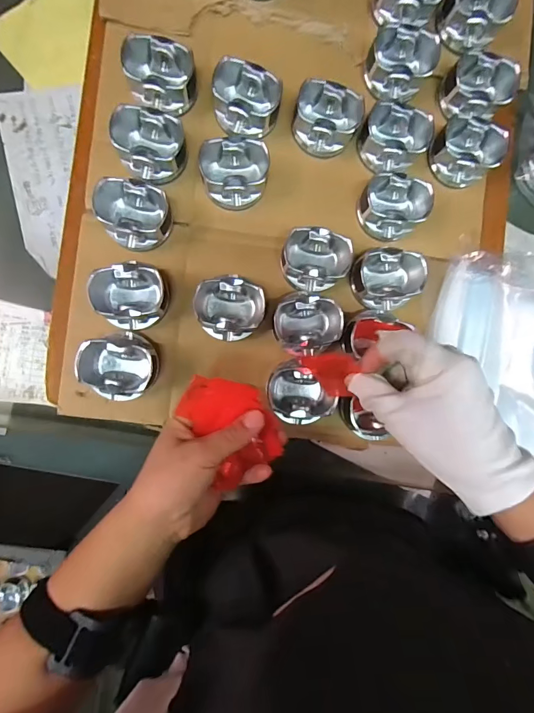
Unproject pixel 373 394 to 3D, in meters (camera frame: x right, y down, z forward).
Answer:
(0.078, 0.027, 0.275)

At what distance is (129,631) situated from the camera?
0.260m

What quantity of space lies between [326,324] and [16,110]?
1.340 feet

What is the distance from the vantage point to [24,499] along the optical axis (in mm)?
1003

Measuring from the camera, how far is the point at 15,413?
0.413 metres

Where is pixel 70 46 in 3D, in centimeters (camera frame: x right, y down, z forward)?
(-21.5, -33.7, 41.0)

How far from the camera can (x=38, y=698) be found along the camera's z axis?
0.230m

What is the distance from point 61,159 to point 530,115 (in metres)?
0.552

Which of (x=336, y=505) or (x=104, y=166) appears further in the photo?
(x=104, y=166)

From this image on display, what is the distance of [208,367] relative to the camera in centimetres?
42.3

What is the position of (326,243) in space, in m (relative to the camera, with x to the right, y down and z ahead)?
(0.063, -0.120, 0.399)

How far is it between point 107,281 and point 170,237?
8.3 centimetres

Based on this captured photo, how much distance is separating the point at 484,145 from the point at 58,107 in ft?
1.568

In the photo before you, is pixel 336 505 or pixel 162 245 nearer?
pixel 336 505

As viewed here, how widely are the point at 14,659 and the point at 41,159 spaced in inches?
17.67

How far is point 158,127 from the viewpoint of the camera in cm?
38.6

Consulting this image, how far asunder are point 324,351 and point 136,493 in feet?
0.784

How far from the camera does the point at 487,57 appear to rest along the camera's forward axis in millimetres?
409

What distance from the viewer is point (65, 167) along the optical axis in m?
0.414

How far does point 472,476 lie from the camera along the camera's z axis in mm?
235
